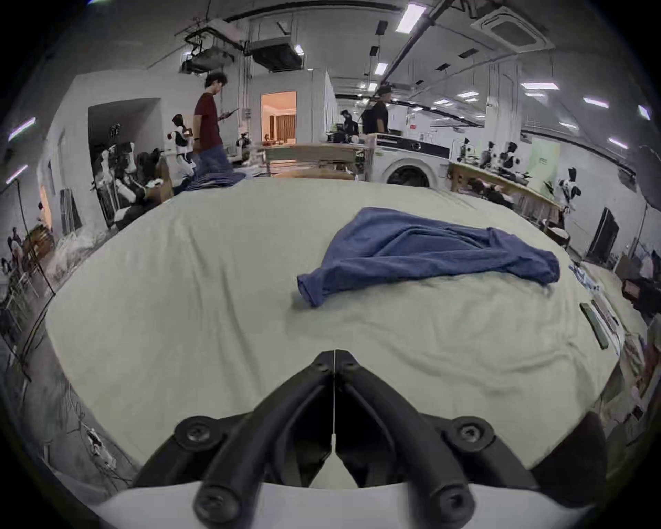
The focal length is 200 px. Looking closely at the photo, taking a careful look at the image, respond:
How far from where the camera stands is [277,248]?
36.6 cm

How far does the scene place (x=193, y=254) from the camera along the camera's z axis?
0.34 meters

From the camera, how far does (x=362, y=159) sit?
1401mm

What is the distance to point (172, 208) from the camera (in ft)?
1.89

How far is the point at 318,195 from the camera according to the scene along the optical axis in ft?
2.22

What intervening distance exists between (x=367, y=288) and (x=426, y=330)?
0.10 m

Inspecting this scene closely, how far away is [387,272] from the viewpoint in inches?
11.21

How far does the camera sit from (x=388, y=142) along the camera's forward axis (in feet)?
3.75

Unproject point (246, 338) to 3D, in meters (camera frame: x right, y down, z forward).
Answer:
(-0.100, 0.087, 0.208)

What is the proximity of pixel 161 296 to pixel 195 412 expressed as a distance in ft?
0.68

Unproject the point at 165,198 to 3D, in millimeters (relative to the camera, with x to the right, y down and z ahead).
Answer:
(-2361, -948, 2047)

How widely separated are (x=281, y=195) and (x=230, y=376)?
62.9cm

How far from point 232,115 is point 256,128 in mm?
997

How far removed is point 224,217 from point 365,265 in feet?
1.40

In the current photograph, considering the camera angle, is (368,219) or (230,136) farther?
(230,136)

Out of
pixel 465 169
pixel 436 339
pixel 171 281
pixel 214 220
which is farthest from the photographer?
pixel 465 169

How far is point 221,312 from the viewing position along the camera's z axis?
23.3 centimetres

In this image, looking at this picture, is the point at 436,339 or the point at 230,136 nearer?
the point at 436,339

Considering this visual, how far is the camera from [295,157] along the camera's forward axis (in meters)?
1.37

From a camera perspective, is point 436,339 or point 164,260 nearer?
point 436,339

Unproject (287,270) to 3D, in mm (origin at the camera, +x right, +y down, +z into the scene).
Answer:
(-70, 9, 314)

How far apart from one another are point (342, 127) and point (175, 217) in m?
2.60

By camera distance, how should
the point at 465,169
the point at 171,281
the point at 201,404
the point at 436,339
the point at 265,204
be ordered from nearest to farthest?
the point at 201,404, the point at 436,339, the point at 171,281, the point at 265,204, the point at 465,169
